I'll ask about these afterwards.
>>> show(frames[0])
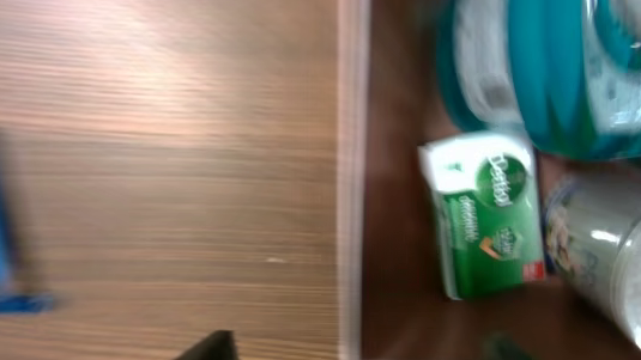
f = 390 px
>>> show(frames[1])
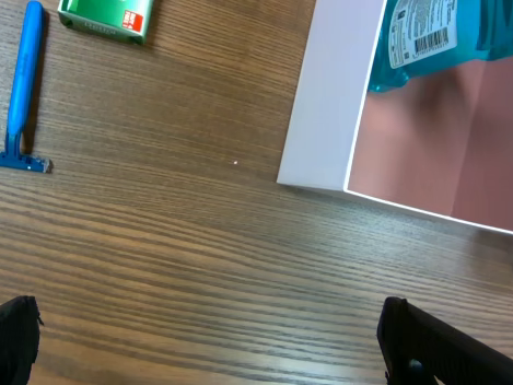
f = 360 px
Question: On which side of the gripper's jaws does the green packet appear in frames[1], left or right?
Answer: left

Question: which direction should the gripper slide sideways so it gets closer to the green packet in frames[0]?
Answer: right

